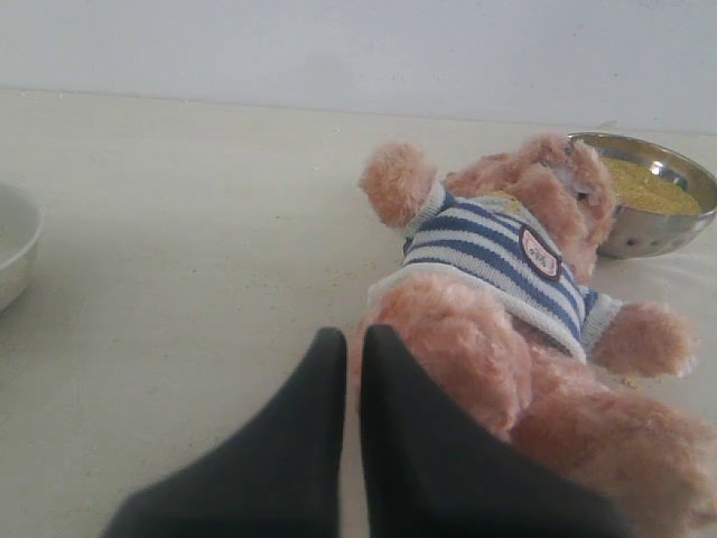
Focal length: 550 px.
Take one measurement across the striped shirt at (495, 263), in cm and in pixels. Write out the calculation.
Actual span ≈ 13.7 cm
Endpoints: (403, 233), (620, 304)
Apparent span = √((620 − 403)² + (304 − 233)²) = 228 px
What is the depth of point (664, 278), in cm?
44.7
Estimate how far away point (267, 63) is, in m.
0.641
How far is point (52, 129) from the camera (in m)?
0.582
